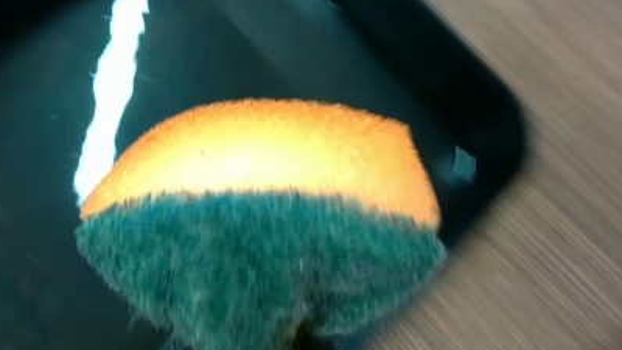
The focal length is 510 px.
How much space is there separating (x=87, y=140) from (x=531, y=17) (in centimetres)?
21.7

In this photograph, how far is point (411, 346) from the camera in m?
0.212

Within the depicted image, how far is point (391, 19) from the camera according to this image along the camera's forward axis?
21.2 cm

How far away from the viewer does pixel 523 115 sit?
194 mm

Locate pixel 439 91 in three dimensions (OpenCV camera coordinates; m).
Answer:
(0.053, -0.036, 0.218)

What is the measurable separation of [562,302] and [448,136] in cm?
8.6

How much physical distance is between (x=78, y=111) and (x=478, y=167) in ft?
0.542

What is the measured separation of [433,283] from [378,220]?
0.515ft

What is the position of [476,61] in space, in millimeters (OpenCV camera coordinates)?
(61, -43, 196)

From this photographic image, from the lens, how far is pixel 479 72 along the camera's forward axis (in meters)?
0.197

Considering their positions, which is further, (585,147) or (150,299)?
(585,147)

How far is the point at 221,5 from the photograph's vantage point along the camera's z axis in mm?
218

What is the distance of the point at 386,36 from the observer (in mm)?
220

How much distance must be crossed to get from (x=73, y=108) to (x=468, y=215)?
0.523 feet

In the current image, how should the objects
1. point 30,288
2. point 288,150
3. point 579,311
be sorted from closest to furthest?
1. point 288,150
2. point 30,288
3. point 579,311

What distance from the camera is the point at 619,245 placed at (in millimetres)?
244

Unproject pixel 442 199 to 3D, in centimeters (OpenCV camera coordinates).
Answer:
(5.4, 1.0, 22.0)

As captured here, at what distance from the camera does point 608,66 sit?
0.863 feet

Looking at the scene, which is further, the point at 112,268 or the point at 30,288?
the point at 30,288

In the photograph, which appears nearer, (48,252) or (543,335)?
(48,252)

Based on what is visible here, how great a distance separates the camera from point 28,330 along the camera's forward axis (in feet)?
0.578

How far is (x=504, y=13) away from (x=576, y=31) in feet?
0.126

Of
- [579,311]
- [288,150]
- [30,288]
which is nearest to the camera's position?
[288,150]
